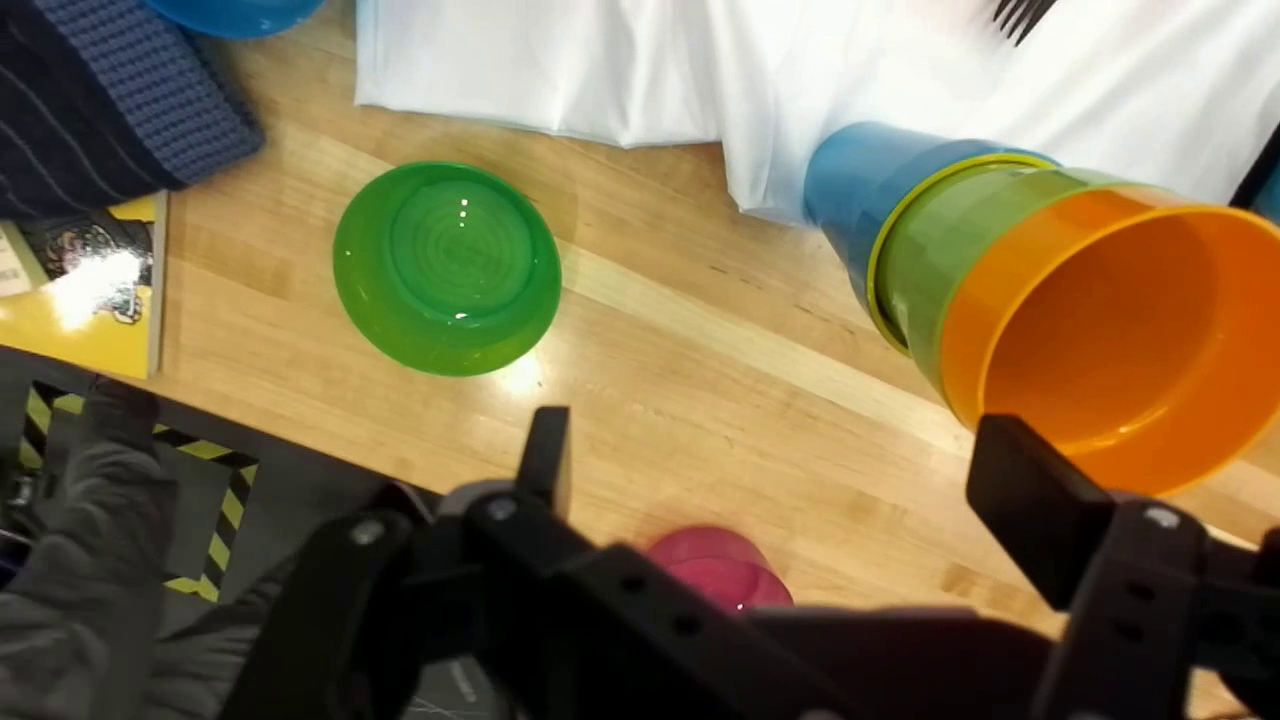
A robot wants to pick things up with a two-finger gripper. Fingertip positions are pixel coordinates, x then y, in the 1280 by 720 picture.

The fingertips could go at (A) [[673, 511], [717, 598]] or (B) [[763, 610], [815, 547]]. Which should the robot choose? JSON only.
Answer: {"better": "A", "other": "slips"}

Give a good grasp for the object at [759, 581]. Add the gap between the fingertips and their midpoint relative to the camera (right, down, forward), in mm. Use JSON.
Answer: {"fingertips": [[706, 591], [759, 526]], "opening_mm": 69, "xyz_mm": [65, 142, 521]}

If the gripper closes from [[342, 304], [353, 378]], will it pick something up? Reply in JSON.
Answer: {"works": false, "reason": "misses"}

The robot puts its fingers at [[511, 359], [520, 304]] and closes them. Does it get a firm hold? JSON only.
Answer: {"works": false, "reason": "slips"}

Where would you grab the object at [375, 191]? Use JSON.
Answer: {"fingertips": [[344, 185], [401, 221]]}

